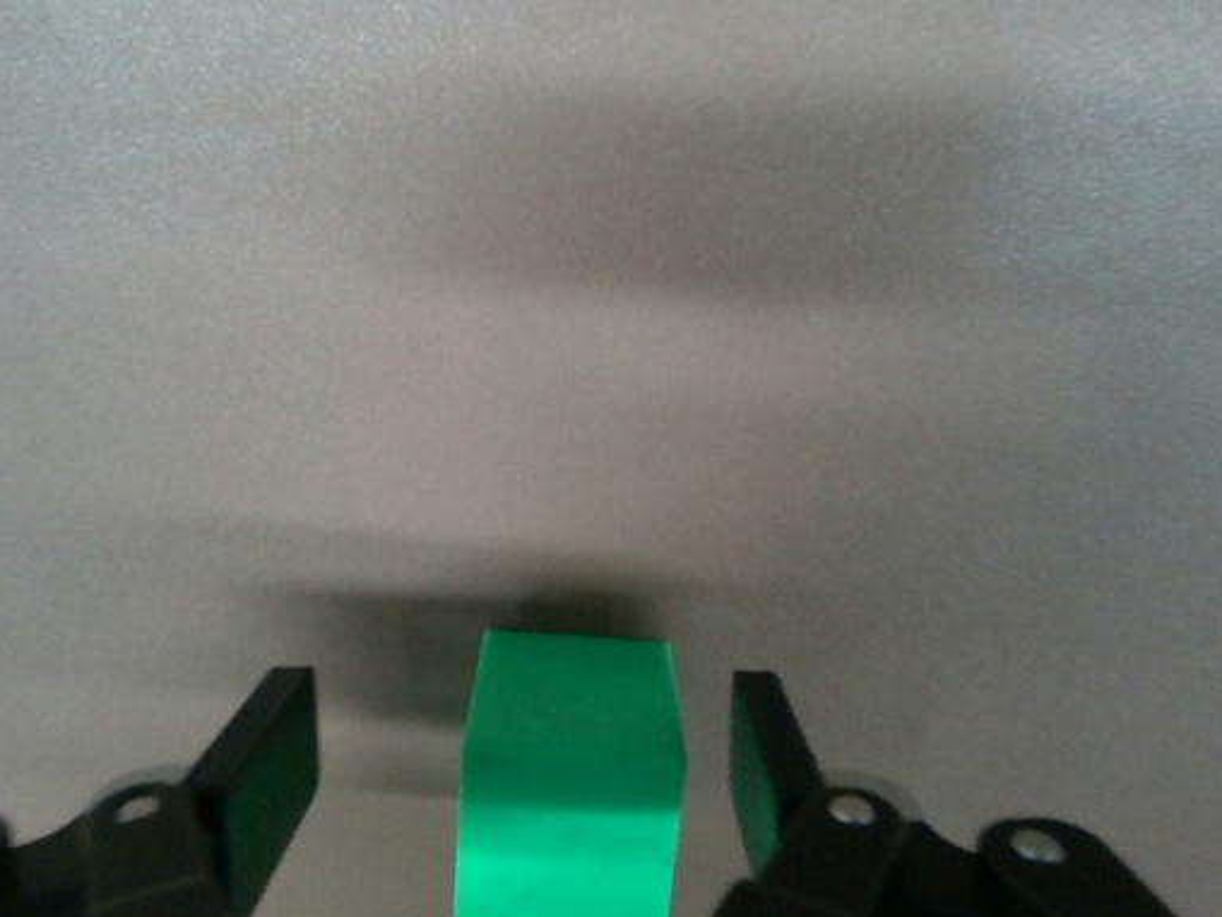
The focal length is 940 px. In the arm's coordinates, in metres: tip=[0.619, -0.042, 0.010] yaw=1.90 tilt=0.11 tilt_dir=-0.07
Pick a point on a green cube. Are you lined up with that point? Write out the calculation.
Green cube: at (571, 805)
Where the gripper would land: (523, 747)
Offset right in the image ≈ 0.010 m
Offset up in the image ≈ 0.008 m, after correcting for the viewing angle (in raw pixels, the point is below the landing spot)
Image right, in the arm's axes = (cos(yaw), sin(yaw)) = (cos(1.90), sin(1.90)) = (-0.323, 0.946)
Image up, in the arm's axes = (-sin(yaw), cos(yaw)) = (-0.946, -0.323)
Move = offset right · image right + offset up · image up = 0.010 · (-0.323, 0.946) + 0.008 · (-0.946, -0.323) = (-0.011, 0.007) m
New position = tip + move = (0.619, -0.042) + (-0.011, 0.007) = (0.608, -0.035) m
Distance to move = √((-0.011)² + 0.007²) = 0.013 m
Lined up (within 0.02 m)? 0.013 < 0.02, so yes
